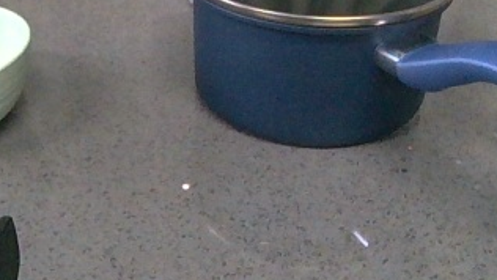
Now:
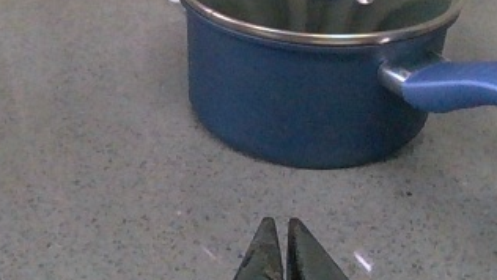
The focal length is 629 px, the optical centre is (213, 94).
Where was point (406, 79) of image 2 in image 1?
[400, 59]
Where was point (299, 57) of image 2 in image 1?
[299, 38]
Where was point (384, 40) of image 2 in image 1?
[380, 22]
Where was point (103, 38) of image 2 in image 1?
[112, 28]
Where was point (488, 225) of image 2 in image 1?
[478, 199]
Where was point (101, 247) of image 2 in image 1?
[112, 217]
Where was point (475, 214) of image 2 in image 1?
[467, 189]
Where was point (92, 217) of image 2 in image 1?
[103, 190]
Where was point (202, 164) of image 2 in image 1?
[207, 143]
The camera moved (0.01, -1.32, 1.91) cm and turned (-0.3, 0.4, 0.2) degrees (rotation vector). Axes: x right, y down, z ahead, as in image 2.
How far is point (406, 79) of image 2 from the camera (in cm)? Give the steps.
Same point in image 1: (400, 59)
Lens distortion: small
With the camera's turn undone = (400, 59) rotated by (0.3, -0.4, -0.2) degrees = (395, 55)
Shift in y = 55 − 79 = -24 px
Pixels from centre = 55 − 94 = -39 px
Depth = (focal length × move down − pixels from centre × move ahead) ÷ shift = (629 × (-1.32) − (-39) × 1.91) ÷ (-24) = (-830.28 − (-74.49)) ÷ (-24) = -755.79 ÷ (-24) = 31.5 cm
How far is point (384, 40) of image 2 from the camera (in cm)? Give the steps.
Same point in image 1: (380, 22)
Lens distortion: small
With the camera's turn undone = (380, 22) rotated by (0.3, -0.4, -0.2) degrees = (375, 18)
Shift in y = 18 − 40 = -22 px
Pixels from centre = 18 − 94 = -76 px
Depth = (focal length × move down − pixels from centre × move ahead) ÷ shift = (629 × (-1.32) − (-76) × 1.91) ÷ (-22) = (-830.28 − (-145.16)) ÷ (-22) = -685.12 ÷ (-22) = 31.1 cm
